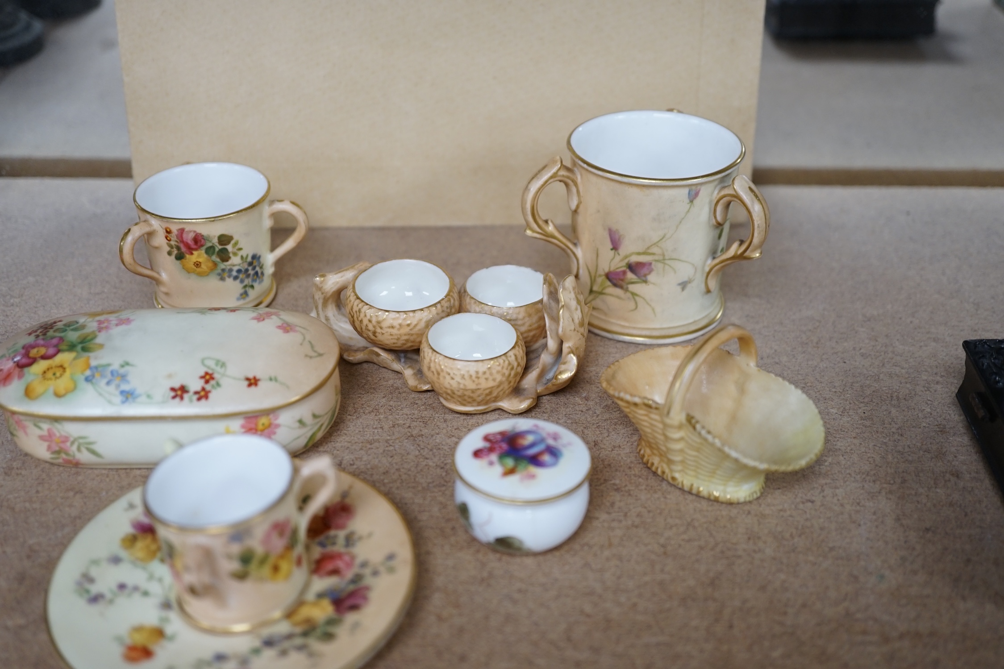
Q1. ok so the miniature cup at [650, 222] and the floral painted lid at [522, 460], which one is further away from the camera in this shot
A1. The miniature cup, it's more distant.

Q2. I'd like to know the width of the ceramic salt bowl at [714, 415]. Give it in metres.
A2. It's about 0.079 metres across.

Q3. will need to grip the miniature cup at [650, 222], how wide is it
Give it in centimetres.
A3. Around 9.1 centimetres across.

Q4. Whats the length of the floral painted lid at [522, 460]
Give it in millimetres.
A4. That's around 44 millimetres.

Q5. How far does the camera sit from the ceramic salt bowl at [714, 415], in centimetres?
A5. Maybe 48.2 centimetres.

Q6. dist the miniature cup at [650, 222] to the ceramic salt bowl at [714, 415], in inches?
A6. It comes to 3.2 inches.

